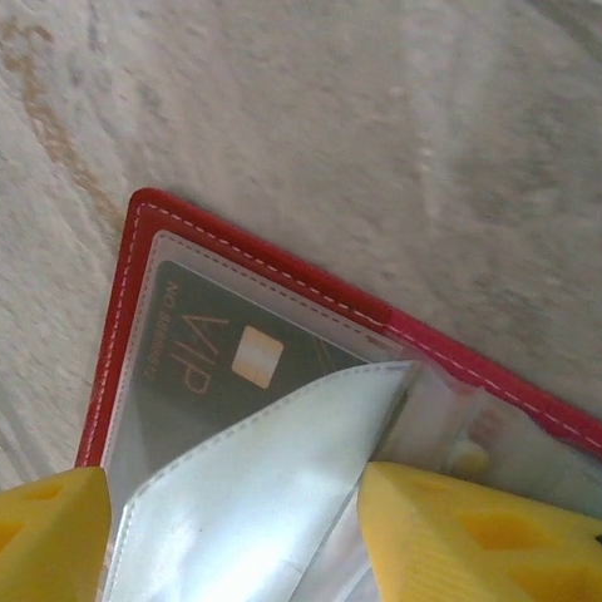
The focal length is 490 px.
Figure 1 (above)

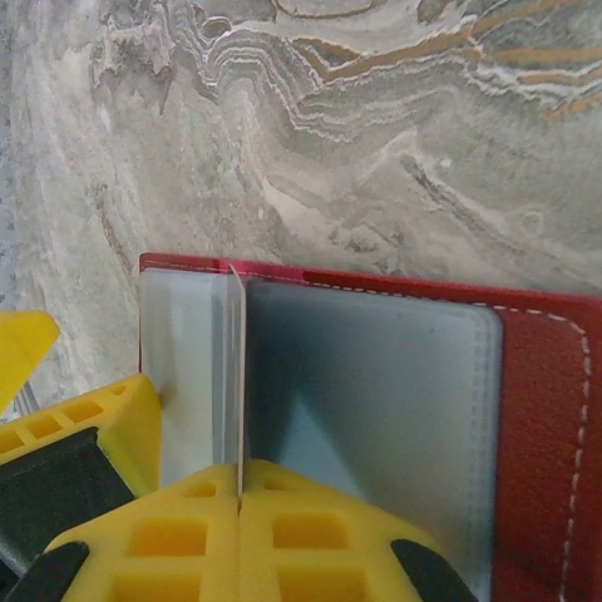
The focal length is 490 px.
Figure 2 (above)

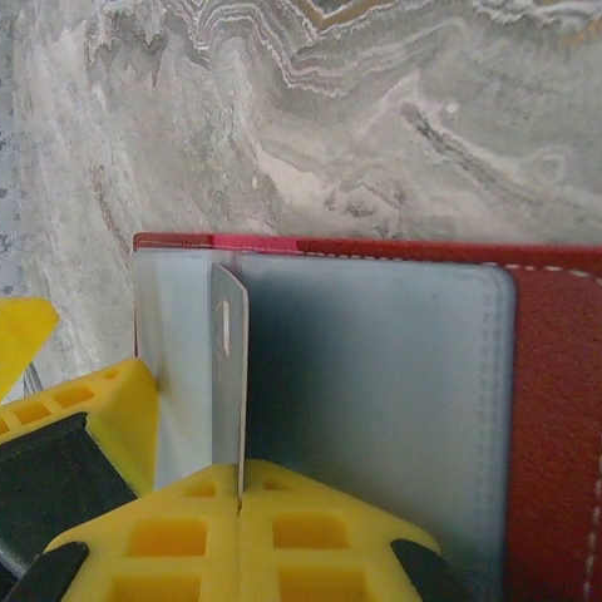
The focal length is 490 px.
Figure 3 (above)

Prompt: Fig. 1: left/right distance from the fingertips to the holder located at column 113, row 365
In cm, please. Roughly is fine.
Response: Left: 3 cm.

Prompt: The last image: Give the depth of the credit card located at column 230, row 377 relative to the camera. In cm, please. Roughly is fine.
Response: Approx. 11 cm.

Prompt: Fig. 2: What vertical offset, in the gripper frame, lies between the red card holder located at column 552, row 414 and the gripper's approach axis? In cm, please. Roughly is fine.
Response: Up: 3 cm.

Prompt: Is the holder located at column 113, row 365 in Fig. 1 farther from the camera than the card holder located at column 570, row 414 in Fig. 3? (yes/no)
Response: Yes.

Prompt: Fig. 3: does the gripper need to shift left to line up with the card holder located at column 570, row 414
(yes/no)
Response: No.

